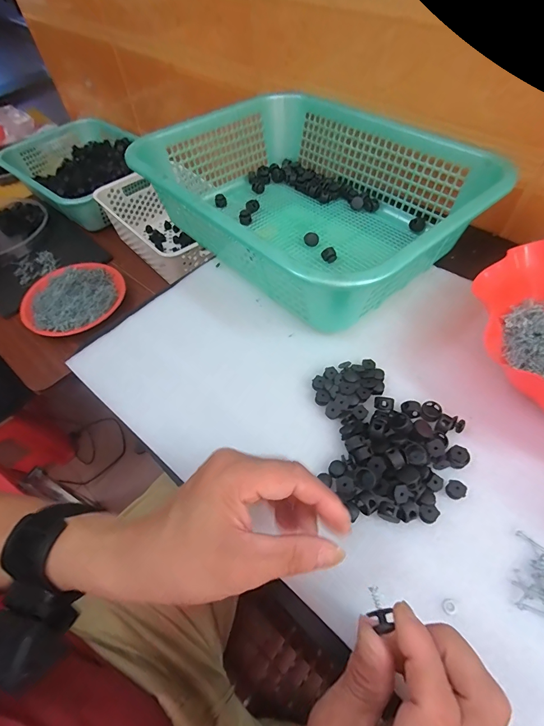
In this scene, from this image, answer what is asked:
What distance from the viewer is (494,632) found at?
0.781 ft

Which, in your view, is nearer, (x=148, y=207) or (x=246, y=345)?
(x=246, y=345)

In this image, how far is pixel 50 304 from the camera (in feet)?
2.266

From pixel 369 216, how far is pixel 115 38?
89.1 centimetres

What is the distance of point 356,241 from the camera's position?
18.73 inches

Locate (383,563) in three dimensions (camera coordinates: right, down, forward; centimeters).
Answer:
(8.1, 14.6, 26.5)

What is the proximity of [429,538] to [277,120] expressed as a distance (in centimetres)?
59.4

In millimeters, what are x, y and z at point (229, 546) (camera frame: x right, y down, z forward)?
(-23, 100, 199)

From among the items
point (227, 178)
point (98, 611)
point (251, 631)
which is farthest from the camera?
point (227, 178)

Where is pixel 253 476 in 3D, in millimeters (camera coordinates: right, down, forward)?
(-10, 64, 206)

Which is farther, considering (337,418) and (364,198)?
(364,198)

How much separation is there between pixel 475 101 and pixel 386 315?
0.896ft

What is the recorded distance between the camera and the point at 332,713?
18.3 centimetres

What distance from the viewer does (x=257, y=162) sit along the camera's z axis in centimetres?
58.4

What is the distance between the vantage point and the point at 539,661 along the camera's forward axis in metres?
0.228

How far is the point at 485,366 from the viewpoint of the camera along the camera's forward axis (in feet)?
1.154

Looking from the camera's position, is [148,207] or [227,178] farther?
[148,207]

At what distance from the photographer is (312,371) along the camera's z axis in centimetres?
35.9

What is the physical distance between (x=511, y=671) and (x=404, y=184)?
1.635ft

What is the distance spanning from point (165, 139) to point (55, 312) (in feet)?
1.274

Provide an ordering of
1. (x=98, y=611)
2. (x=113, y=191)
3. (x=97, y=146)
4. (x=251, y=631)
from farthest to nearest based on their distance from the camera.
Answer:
(x=97, y=146), (x=113, y=191), (x=251, y=631), (x=98, y=611)

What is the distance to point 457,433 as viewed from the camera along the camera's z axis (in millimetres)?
317

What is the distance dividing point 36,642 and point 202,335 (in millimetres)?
279
